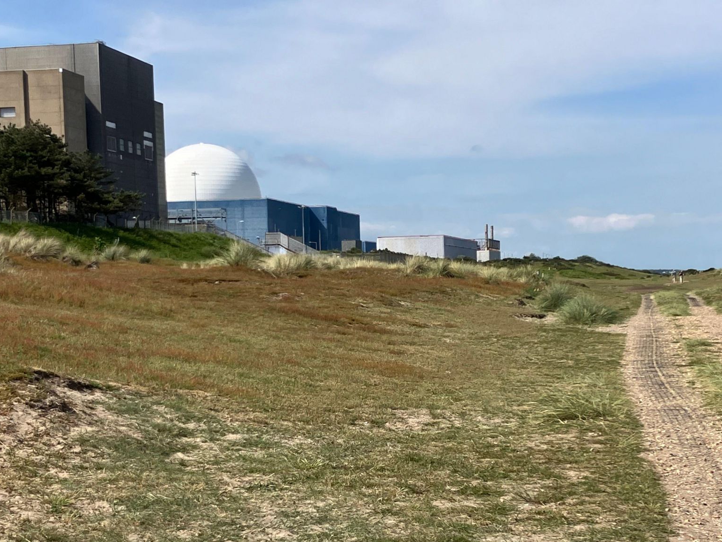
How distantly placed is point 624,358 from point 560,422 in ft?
24.3

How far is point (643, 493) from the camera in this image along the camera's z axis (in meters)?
6.78

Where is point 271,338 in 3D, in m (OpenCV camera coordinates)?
(-1.91, 1.44, 16.99)

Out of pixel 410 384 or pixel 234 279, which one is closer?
pixel 410 384

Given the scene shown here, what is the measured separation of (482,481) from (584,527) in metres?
1.42

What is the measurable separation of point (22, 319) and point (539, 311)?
71.0 feet

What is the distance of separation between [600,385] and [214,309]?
11.5 meters

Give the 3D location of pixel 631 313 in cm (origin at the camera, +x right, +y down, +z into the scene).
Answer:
(1006, 159, 2977)

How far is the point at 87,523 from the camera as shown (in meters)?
5.59

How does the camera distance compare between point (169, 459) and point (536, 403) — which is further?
point (536, 403)

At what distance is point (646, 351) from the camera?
697 inches

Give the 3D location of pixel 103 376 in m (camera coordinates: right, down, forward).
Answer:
(-3.32, 1.37, 10.24)

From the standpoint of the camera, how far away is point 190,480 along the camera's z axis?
6.89 m

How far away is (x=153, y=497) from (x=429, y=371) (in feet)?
29.4

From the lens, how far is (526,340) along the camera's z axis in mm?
21029

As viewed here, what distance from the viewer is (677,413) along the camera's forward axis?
10477 mm

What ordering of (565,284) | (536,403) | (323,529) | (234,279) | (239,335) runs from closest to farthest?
1. (323,529)
2. (536,403)
3. (239,335)
4. (234,279)
5. (565,284)

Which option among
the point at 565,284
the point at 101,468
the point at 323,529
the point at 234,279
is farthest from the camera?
the point at 565,284

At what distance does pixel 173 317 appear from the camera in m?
18.4

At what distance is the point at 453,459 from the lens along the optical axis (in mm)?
8064

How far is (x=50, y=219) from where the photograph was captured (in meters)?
62.7

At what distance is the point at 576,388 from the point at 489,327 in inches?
487

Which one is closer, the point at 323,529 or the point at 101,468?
the point at 323,529
